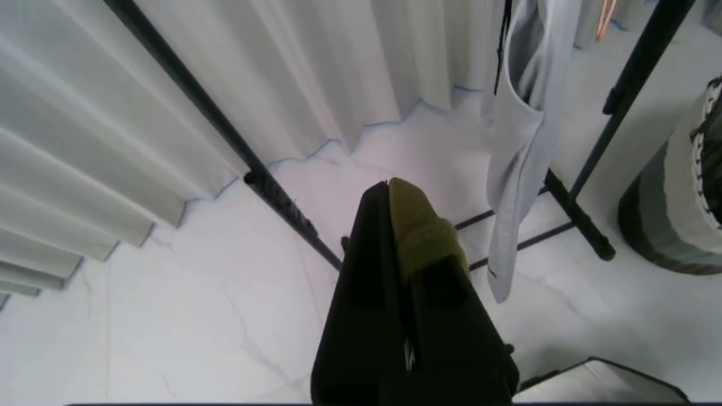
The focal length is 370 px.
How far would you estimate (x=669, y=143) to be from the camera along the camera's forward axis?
32.69 inches

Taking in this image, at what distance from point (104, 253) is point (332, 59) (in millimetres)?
1217

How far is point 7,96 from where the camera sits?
2.977 ft

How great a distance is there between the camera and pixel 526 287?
1.084 m

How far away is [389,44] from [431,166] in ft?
1.460

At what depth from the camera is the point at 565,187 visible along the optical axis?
118.1cm

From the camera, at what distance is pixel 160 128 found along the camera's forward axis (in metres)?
1.134

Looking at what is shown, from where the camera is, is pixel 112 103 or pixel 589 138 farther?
pixel 589 138

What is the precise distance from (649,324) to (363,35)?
1146mm

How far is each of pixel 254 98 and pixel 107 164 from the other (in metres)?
0.525

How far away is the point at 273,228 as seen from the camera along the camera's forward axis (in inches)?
54.36

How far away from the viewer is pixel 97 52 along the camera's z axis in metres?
0.880

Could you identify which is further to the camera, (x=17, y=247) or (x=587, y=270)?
(x=17, y=247)

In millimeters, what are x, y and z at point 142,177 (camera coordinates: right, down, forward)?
(-780, -87, 1295)

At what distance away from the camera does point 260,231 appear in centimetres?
138.8

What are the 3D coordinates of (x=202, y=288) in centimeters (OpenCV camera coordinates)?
(-58.2, 32.1, 133.7)

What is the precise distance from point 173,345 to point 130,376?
179 millimetres

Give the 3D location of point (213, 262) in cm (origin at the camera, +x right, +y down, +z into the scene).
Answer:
(-55.5, 23.0, 137.5)

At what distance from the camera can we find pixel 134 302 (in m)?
1.377

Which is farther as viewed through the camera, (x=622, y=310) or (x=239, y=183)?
(x=239, y=183)

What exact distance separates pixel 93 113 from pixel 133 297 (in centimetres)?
73.4
